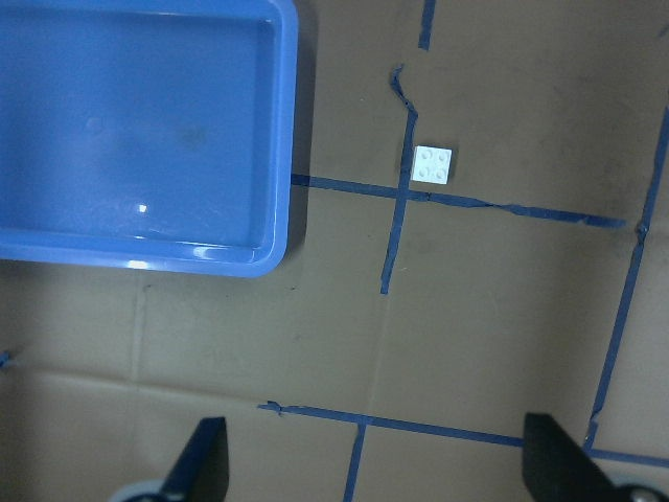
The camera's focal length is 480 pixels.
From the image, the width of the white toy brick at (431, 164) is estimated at 3.3 cm.
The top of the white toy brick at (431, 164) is 2.3 cm above the work surface.
